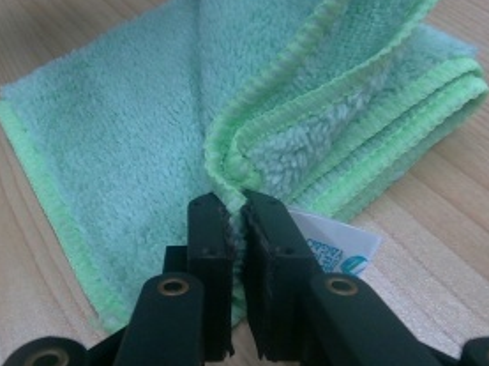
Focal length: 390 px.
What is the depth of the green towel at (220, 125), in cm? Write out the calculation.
Physical size ≈ 12.3 cm
Edge pixels: (46, 213), (423, 24)
Size in the image = √((423 − 46)² + (213 − 24)²) = 422 px
Depth = focal length × physical size / size in the image = 390 × 12.3 / 422 = 11.4 cm
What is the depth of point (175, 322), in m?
0.061
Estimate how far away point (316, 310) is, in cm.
6.5
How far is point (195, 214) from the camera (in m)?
0.089
